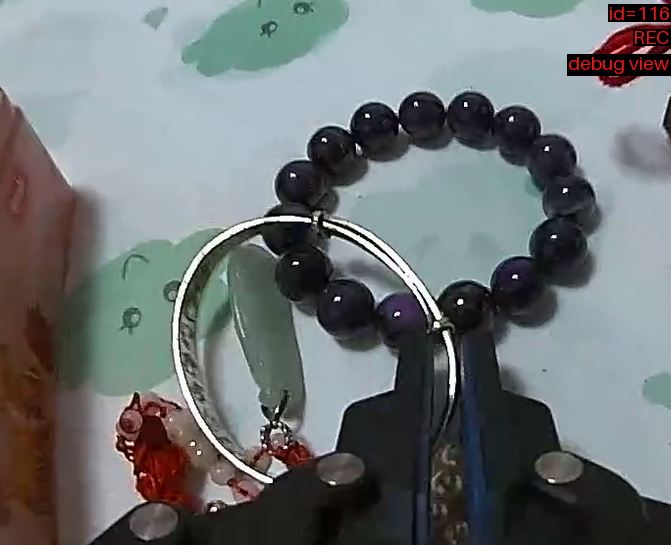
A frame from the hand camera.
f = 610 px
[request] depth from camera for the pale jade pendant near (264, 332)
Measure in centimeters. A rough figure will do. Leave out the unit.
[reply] 14
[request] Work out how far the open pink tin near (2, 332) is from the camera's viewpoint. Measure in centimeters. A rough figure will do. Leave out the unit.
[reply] 13
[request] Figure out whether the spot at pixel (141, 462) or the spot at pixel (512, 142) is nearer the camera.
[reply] spot at pixel (141, 462)
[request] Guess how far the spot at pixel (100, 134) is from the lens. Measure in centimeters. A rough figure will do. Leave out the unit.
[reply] 20
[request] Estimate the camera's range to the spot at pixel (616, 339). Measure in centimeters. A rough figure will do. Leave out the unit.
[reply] 13
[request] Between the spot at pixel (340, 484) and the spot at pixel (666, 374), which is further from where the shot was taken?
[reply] spot at pixel (666, 374)
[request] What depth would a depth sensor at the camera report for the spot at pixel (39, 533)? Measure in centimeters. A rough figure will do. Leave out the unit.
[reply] 12
